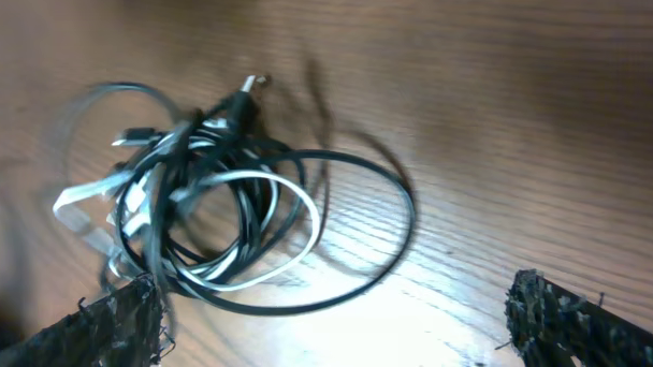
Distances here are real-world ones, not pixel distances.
The estimated distance from the spot at pixel (246, 170) to the spot at pixel (466, 18) is 13 cm.
The spot at pixel (80, 74) and the spot at pixel (290, 89) are 21 cm apart.
A string stretched from the spot at pixel (90, 311) to the spot at pixel (298, 247) would measure 14 cm.
Looking through the camera, the spot at pixel (466, 18) is about 16 cm away.
